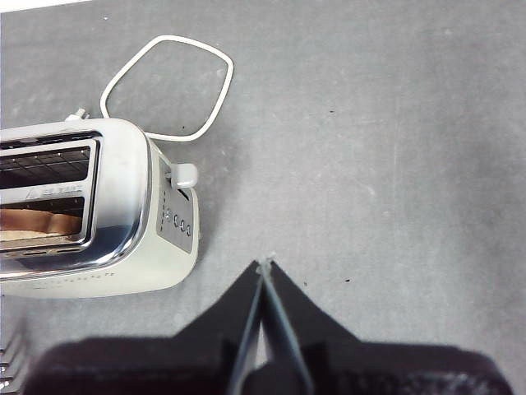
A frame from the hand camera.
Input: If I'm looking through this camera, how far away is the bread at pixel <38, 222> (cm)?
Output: That's 30.8 centimetres.
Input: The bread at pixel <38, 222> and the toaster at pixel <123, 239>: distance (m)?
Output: Roughly 0.068 metres.
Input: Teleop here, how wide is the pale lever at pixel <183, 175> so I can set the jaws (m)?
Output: I'd put it at 0.032 metres.
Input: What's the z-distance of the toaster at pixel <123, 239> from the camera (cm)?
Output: The depth is 32.6 centimetres.
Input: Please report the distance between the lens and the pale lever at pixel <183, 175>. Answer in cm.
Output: Somewhere near 38.7 centimetres.
